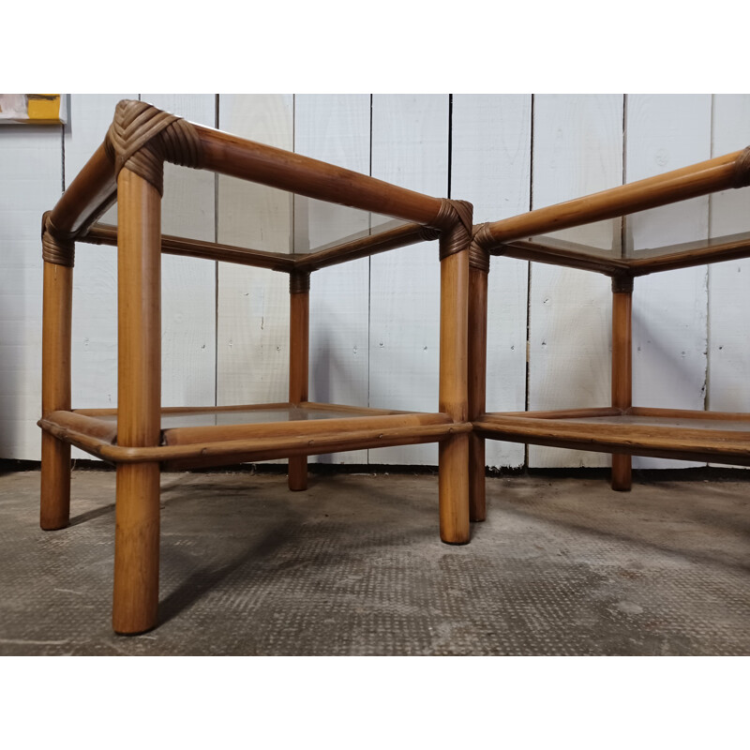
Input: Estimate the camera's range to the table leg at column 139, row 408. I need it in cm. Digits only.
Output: 43.4
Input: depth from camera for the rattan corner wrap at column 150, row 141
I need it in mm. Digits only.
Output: 429
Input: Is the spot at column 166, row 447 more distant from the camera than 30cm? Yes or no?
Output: yes
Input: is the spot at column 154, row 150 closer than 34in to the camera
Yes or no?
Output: yes
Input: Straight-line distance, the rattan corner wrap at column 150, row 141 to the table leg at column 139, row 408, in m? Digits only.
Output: 0.221
